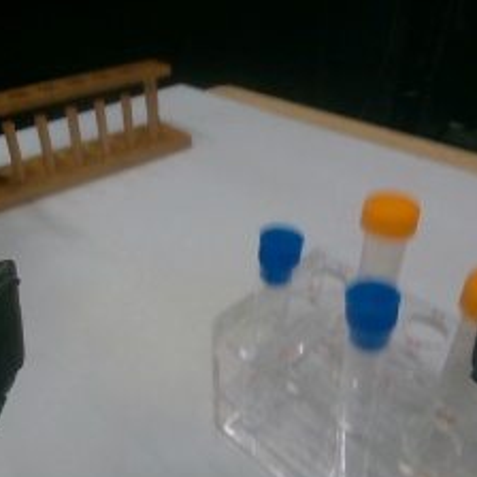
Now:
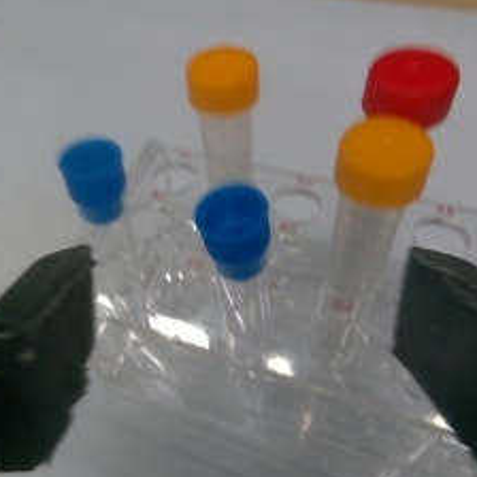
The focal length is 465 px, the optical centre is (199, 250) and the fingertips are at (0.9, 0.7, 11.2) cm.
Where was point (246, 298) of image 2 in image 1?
[364, 373]
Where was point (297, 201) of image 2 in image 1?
[426, 329]
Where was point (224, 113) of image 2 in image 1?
[385, 237]
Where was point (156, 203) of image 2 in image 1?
[309, 294]
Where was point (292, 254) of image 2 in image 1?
[408, 380]
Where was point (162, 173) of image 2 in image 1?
[319, 275]
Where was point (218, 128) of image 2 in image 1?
[376, 249]
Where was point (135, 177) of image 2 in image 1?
[302, 267]
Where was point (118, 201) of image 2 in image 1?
[289, 273]
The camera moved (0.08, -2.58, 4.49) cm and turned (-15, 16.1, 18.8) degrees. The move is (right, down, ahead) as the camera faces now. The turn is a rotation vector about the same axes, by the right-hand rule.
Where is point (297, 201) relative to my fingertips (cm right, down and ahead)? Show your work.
In image 1: (426, 329)
Lens distortion: small
Without the rotation = (426, 329) rotated by (15, -16.1, -18.8) degrees = (276, 155)
Disparity in y = 155 − 201 = -46 px
Pixels from centre = 155 − 250 = -95 px
Depth = (focal length × move down − pixels from centre × move ahead) / disparity = (465 × (-2.58) − (-95) × 4.49) / (-46) = (-1199.7 − (-426.55)) / (-46) = -773.15 / (-46) = 16.8 cm
Right of the camera = (x − centre x) × depth / focal length = (297 − 199) × 16.8 / 465 = 3.5 cm
Down from the camera = (y − centre y) × depth / focal length = (201 − 250) × 16.8 / 465 = -1.8 cm
From the fingertips = (right, down, depth) − fingertips = (3.5, -1.8, 16.8) − (0.9, 0.7, 11.2) = (2.6, -2.5, 5.6) cm
If I closed now, would that point be between the fingertips? no
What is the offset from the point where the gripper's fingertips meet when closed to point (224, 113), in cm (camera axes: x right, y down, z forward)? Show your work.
In image 1: (385, 237)
Lens distortion: small
Without the rotation = (385, 237) rotated by (15, -16.1, -18.8) degrees = (219, 79)
Disparity in y = 79 − 113 = -34 px
Pixels from centre = 79 − 250 = -171 px
Depth = (focal length × move down − pixels from centre × move ahead) / disparity = (465 × (-2.58) − (-171) × 4.49) / (-34) = (-1199.7 − (-767.79)) / (-34) = -431.91 / (-34) = 12.7 cm
Right of the camera = (x − centre x) × depth / focal length = (224 − 199) × 12.7 / 465 = 0.7 cm
Down from the camera = (y − centre y) × depth / focal length = (113 − 250) × 12.7 / 465 = -3.7 cm
From the fingertips = (right, down, depth) − fingertips = (0.7, -3.7, 12.7) − (0.9, 0.7, 11.2) = (-0.2, -4.4, 1.5) cm
If I closed now, would that point be between the fingertips? no
